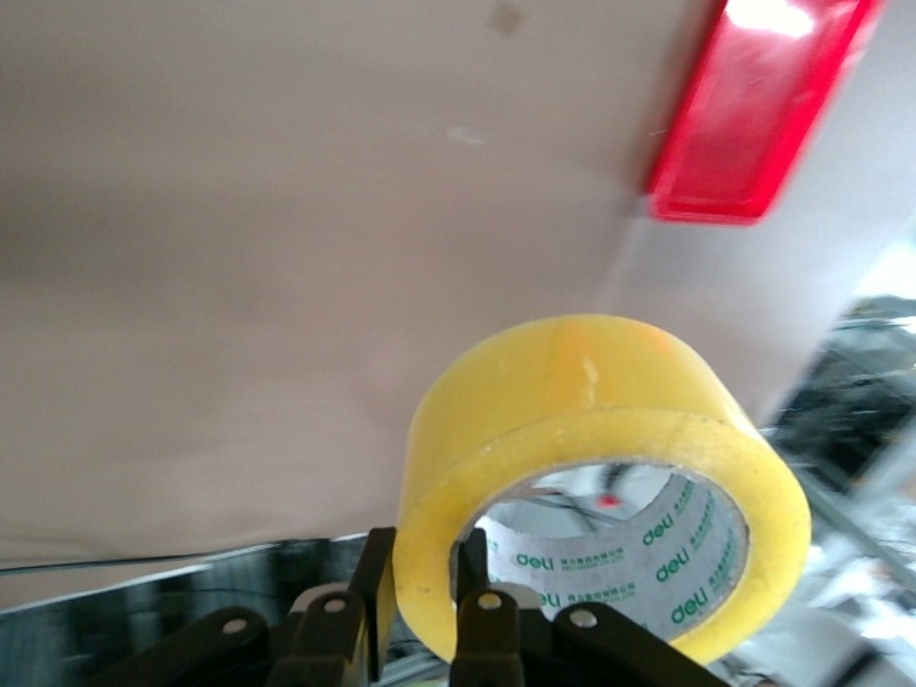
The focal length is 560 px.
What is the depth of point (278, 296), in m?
0.593
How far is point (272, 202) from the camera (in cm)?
53.2
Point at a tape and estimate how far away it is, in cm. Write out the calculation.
Position in the image: (554, 394)
Endpoints: (402, 485), (800, 490)
Apparent span = sqrt((800 - 402)^2 + (490 - 485)^2) = 398 px
Physical span: about 9.8 cm
Distance from the camera = focal length * physical span / apparent span = 560 * 9.8 / 398 = 13.8 cm
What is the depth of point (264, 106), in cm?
48.0
